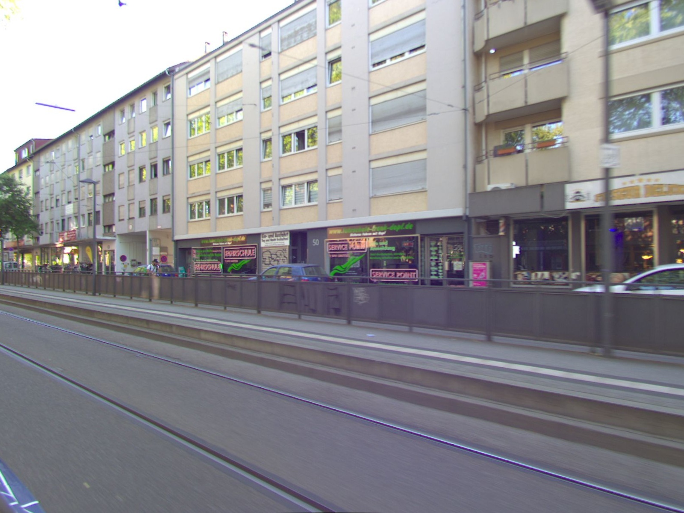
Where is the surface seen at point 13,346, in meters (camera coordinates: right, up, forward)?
(-6.17, -1.65, 7.90)

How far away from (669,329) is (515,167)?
1043cm

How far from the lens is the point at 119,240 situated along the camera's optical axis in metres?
37.7

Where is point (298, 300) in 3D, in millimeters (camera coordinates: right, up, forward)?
(-976, -938, 9417)

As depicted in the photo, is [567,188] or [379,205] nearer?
[567,188]

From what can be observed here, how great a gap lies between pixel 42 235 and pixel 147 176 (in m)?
27.8

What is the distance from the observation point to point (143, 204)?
3392cm

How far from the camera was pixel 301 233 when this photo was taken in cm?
2337

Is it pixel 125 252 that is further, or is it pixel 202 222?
pixel 125 252

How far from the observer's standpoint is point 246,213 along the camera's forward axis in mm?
24991

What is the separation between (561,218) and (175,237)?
81.2 feet

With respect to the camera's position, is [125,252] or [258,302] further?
[125,252]

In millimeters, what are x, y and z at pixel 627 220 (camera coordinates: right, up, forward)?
(10544, 1302, 15974)

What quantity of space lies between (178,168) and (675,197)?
28086 millimetres

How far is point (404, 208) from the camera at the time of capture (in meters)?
18.2

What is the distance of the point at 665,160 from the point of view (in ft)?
40.9

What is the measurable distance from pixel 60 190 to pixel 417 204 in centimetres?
4582

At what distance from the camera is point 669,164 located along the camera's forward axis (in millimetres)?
12386

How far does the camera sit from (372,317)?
26.7 ft

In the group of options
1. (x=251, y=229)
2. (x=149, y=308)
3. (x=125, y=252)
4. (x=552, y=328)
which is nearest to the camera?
(x=552, y=328)

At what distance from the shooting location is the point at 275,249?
23.7 m

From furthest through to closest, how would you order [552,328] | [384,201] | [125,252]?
[125,252], [384,201], [552,328]

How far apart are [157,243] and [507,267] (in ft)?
91.3
